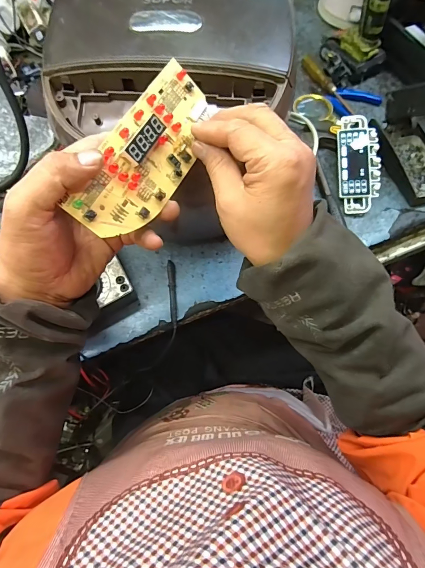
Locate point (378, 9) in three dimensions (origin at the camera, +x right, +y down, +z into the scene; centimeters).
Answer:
(27.1, -44.6, 54.3)

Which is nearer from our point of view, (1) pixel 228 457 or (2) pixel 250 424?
(1) pixel 228 457

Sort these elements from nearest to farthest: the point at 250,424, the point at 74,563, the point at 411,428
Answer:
the point at 74,563 → the point at 411,428 → the point at 250,424

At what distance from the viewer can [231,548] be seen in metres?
0.177

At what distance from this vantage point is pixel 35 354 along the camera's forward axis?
263mm

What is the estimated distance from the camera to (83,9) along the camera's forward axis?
1.262 ft

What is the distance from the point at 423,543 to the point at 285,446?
108 millimetres

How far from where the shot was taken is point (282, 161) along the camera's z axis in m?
0.226

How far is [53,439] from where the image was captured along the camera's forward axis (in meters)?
0.313

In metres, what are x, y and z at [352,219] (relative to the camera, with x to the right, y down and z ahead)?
(0.214, -0.099, 0.517)

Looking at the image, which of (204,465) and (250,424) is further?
(250,424)

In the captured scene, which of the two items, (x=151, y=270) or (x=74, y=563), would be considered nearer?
(x=74, y=563)

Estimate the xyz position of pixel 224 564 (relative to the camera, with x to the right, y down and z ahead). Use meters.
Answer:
(0.006, 0.138, 0.168)

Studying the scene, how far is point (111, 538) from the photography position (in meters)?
0.223

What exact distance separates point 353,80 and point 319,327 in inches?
23.15

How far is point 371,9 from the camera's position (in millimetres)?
548

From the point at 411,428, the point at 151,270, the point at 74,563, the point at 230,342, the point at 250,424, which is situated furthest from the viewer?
the point at 230,342

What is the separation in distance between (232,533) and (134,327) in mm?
302

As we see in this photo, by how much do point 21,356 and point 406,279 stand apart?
1386 millimetres

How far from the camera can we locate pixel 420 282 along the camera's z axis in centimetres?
122.7

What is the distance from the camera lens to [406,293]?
51.46 inches

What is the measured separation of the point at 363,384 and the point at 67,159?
28.1 centimetres

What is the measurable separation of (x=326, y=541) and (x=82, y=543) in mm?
153
